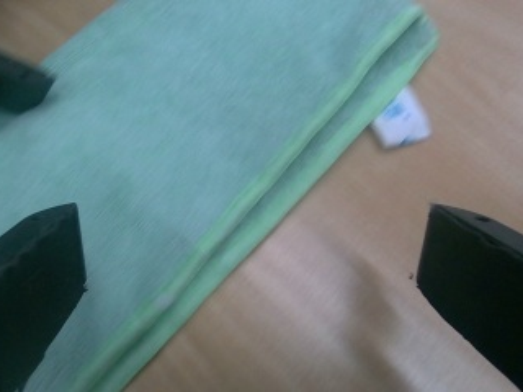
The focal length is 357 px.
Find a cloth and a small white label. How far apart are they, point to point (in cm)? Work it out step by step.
Cloth: at (142, 154), depth: about 13.9 cm
Small white label: at (401, 121), depth: about 14.1 cm
Gap across the image: about 10.3 cm
Depth gap = 14.1 - 13.9 = 0.2 cm
Distance = sqrt(gap across the image^2 + depth gap^2) = sqrt(10.3^2 + 0.2^2) = 10.3 cm
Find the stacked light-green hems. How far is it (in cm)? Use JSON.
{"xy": [265, 203], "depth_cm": 13.1}
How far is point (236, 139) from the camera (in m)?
0.14
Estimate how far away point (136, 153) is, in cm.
14.0
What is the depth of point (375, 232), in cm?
12.4
